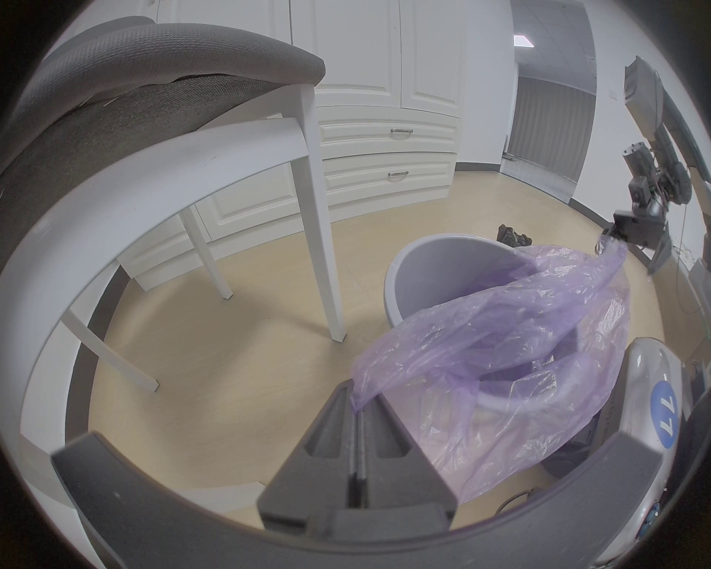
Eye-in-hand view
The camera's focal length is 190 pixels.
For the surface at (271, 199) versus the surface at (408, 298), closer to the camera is the surface at (408, 298).
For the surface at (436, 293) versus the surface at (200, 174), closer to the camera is the surface at (200, 174).
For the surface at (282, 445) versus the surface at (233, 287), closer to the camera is the surface at (282, 445).
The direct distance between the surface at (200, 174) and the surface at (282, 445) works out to 15 inches.
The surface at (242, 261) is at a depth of 25 inches.
